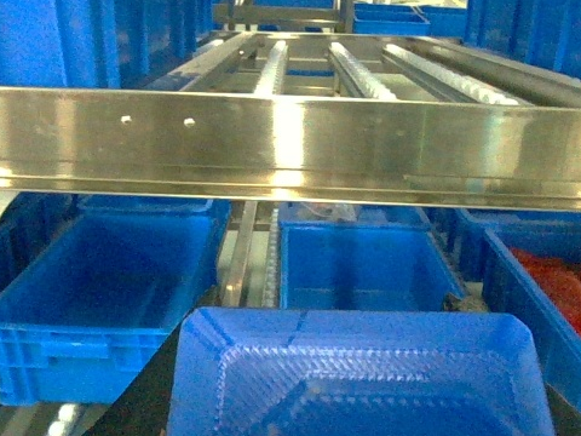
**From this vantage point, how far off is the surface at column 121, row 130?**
Approx. 437 millimeters.

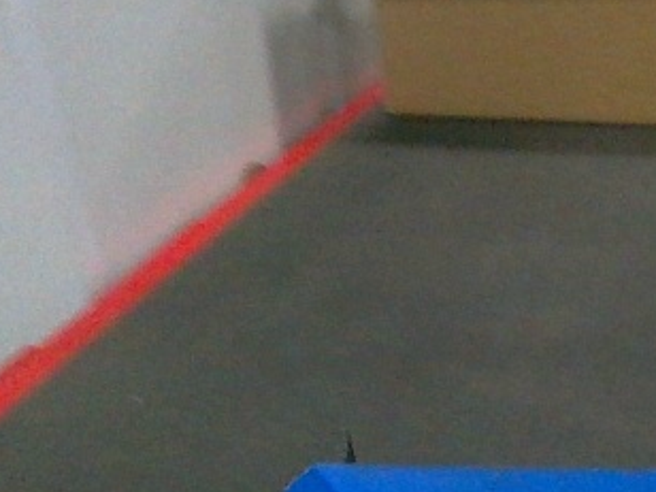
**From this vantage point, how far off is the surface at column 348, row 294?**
Approx. 793 millimeters.

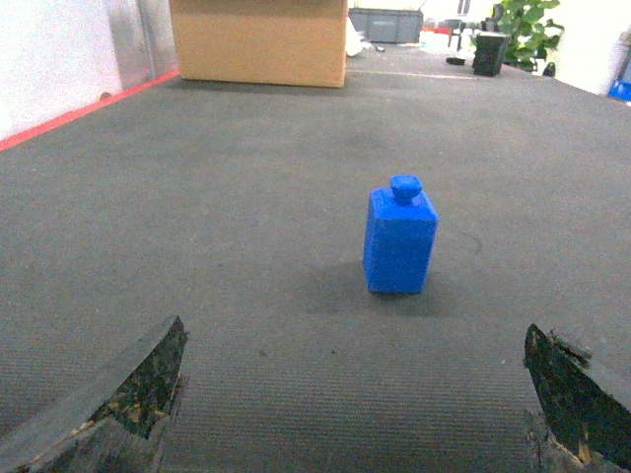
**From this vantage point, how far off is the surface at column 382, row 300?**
Approx. 315 millimeters.

